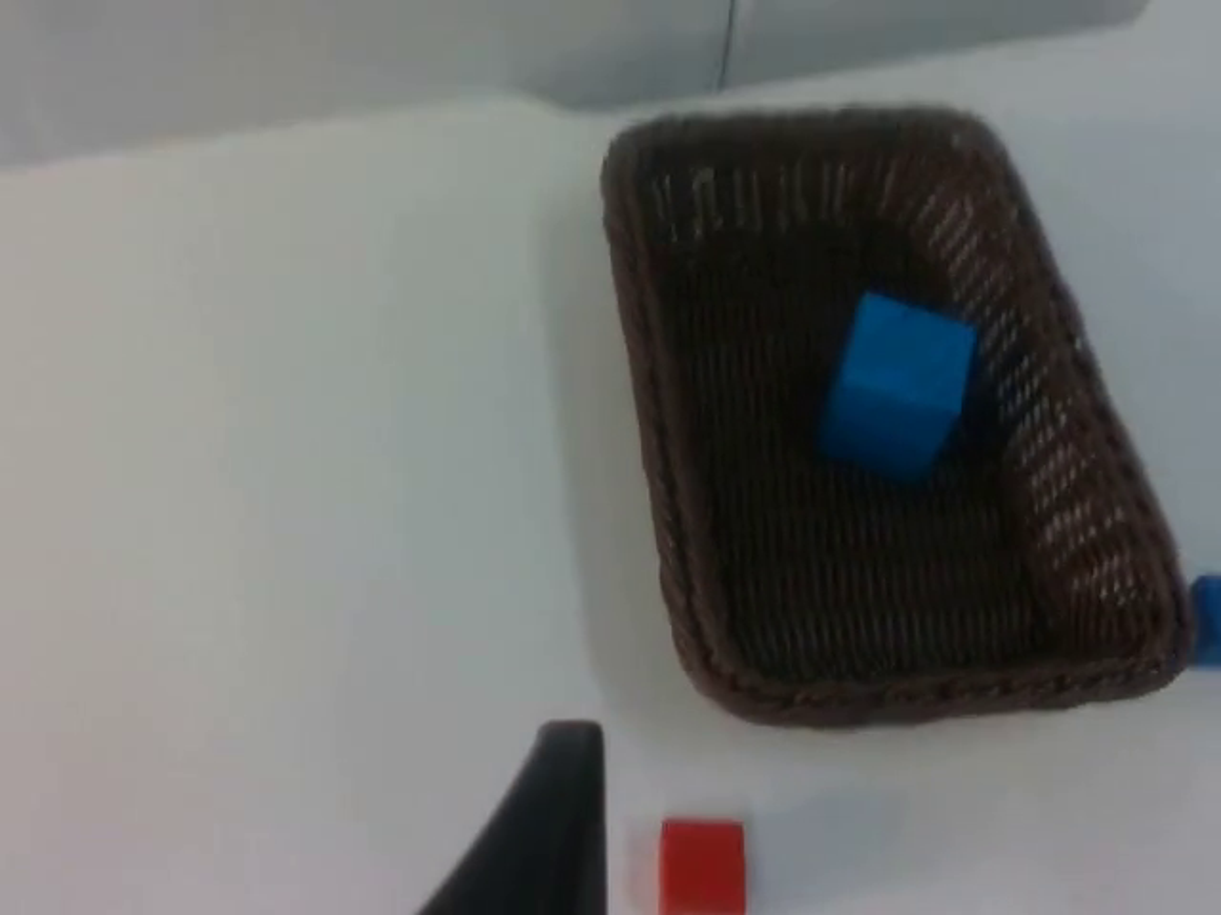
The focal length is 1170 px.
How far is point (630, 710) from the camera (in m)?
0.467
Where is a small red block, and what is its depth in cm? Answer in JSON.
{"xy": [701, 849], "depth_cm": 41.0}
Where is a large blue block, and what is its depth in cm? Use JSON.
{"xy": [891, 408], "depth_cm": 47.4}
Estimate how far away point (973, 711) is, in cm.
41.6
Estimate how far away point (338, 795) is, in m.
0.443
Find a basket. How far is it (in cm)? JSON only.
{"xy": [842, 595], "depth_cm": 48.7}
